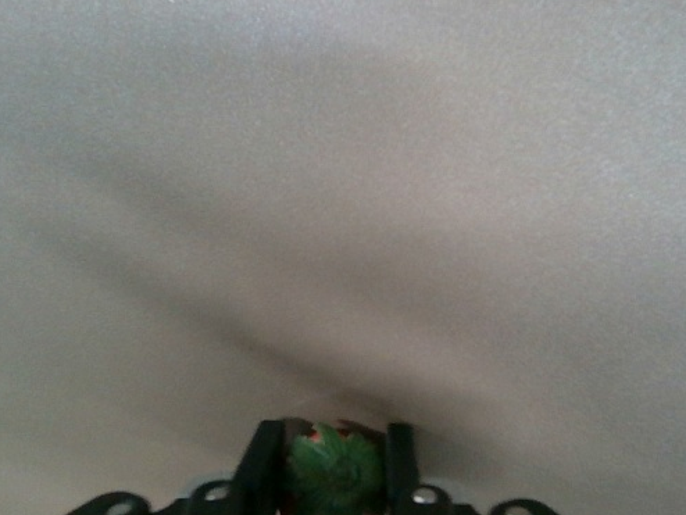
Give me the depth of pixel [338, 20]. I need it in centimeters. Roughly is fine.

12 centimeters

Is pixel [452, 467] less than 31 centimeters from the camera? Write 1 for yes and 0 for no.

1

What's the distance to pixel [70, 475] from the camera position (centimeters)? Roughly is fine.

17 centimeters

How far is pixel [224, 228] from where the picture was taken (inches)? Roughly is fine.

6 inches

